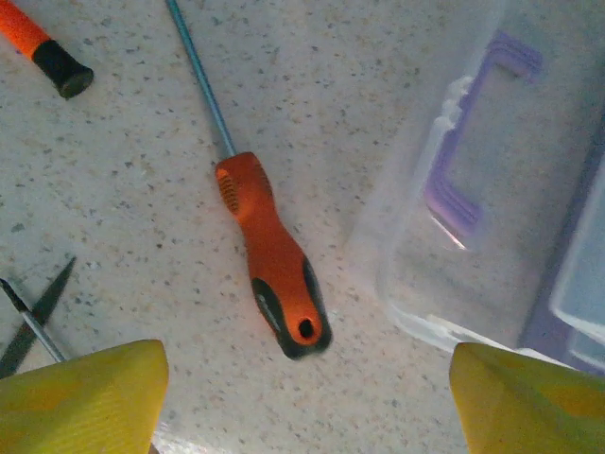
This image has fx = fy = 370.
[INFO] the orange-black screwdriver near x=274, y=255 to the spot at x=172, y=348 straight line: 7 cm
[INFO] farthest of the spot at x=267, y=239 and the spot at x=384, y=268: The spot at x=384, y=268
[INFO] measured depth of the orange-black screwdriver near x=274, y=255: 17 cm
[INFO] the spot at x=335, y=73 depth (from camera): 20 cm
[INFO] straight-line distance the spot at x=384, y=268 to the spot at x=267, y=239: 8 cm
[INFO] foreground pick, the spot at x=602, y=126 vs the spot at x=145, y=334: The spot at x=145, y=334
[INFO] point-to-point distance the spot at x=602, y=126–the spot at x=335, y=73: 23 cm
